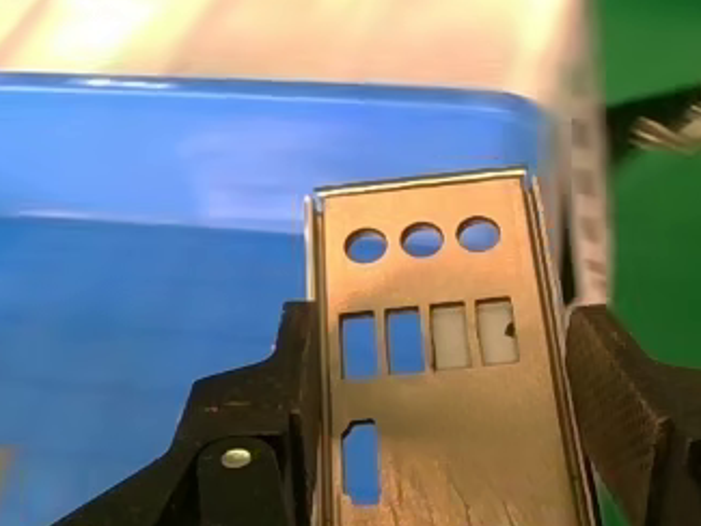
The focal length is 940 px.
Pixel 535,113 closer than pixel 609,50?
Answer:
yep
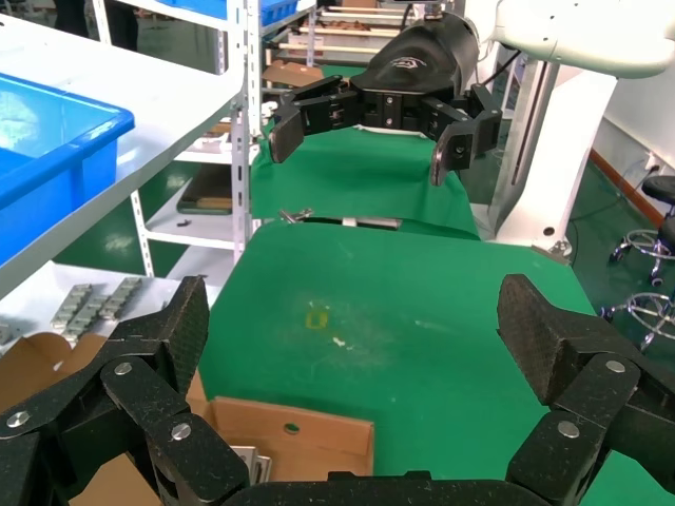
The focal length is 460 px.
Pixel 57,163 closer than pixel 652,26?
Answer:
yep
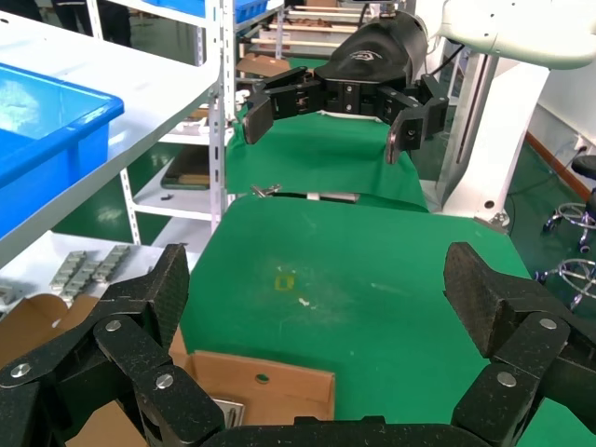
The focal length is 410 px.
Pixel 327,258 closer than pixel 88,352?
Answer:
nope
